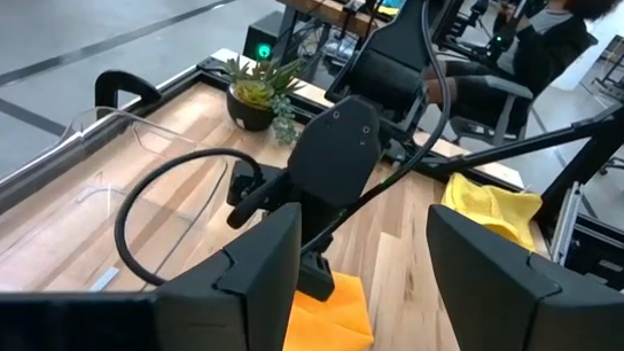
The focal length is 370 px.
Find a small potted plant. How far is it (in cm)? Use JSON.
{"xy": [262, 85], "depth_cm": 62.7}
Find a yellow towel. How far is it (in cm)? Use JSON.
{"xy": [499, 208], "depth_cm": 68.6}
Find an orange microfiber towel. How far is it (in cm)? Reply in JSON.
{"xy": [328, 332], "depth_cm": 40.2}
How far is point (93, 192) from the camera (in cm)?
44.4
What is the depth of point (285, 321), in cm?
8.6
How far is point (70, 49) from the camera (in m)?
2.19
